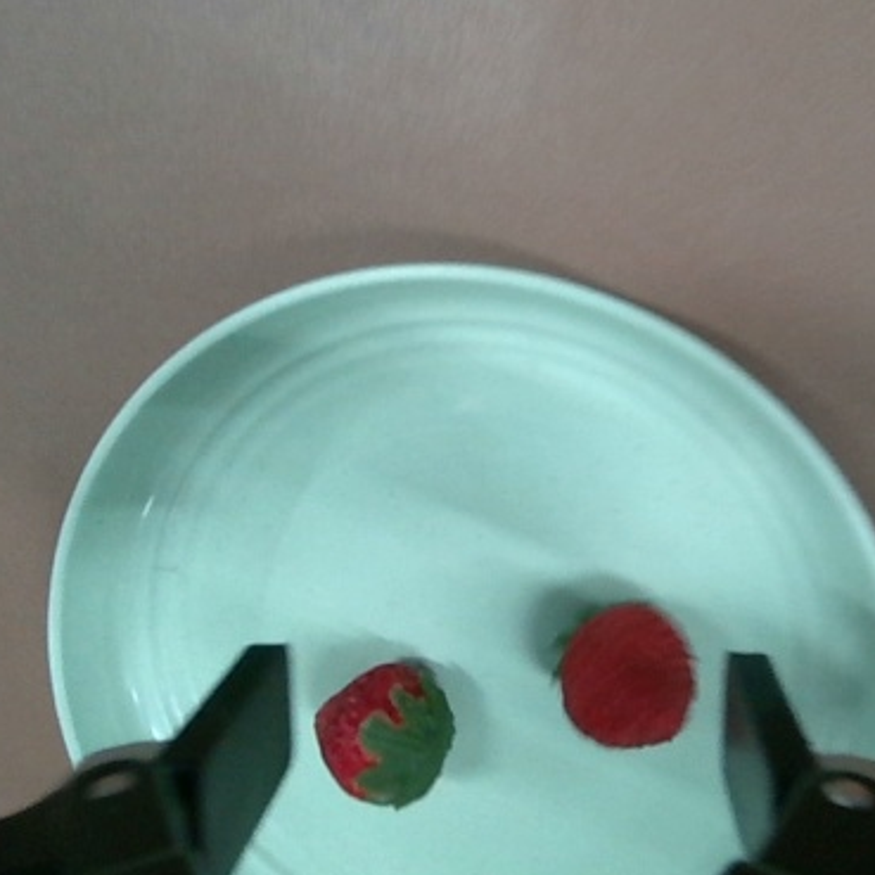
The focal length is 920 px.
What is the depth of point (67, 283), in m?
0.230
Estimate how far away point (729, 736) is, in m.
0.152
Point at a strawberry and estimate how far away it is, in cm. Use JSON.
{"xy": [385, 729], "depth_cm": 20.5}
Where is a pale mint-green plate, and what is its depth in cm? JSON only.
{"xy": [401, 461], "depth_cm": 21.9}
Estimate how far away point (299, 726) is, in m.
0.237
